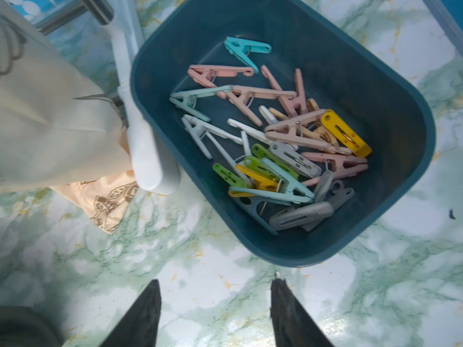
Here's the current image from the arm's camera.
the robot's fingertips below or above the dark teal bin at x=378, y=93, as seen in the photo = below
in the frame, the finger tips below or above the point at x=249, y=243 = below
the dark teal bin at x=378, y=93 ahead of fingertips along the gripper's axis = 11.5 cm
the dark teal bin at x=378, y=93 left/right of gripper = right
